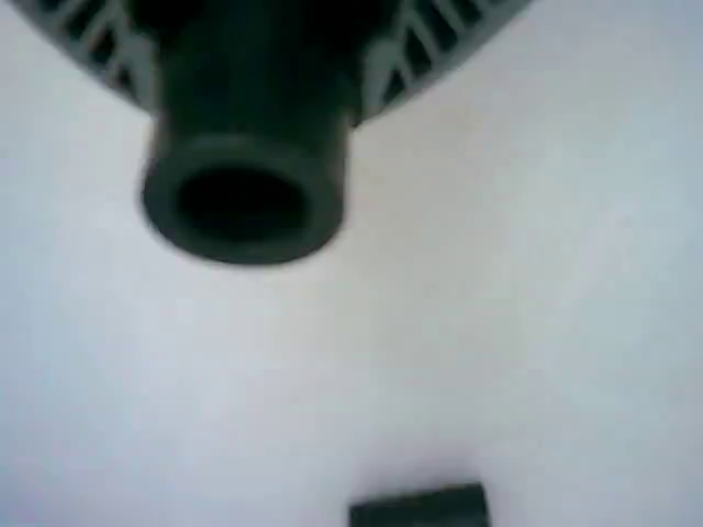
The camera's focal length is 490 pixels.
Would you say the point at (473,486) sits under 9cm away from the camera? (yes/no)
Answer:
No
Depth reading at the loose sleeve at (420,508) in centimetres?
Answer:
Approx. 20.8cm
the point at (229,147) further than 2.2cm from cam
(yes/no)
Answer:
Yes
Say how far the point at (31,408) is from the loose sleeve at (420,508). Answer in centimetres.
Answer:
Approx. 18.2cm
